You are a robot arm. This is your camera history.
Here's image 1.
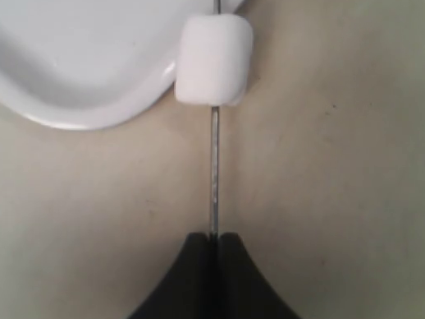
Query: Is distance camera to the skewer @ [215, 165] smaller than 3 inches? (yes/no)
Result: no
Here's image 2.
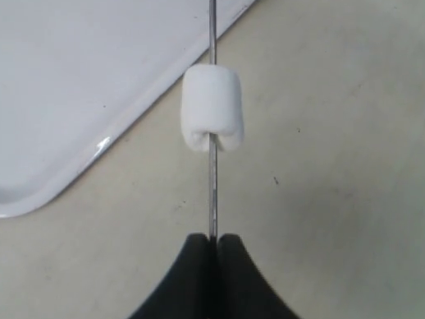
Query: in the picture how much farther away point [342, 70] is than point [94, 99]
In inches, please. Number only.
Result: 2.2
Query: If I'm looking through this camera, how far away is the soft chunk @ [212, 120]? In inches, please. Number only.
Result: 4.2
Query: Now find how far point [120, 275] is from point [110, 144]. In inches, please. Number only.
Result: 2.6
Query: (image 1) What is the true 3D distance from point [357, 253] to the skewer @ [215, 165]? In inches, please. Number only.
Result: 2.2
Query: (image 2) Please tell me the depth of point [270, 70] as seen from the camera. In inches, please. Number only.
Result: 10.4
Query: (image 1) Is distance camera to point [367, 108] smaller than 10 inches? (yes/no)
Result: yes
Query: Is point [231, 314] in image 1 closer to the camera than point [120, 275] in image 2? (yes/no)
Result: yes
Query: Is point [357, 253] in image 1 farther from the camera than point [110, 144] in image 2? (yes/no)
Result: no
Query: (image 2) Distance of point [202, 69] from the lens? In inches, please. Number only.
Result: 4.3
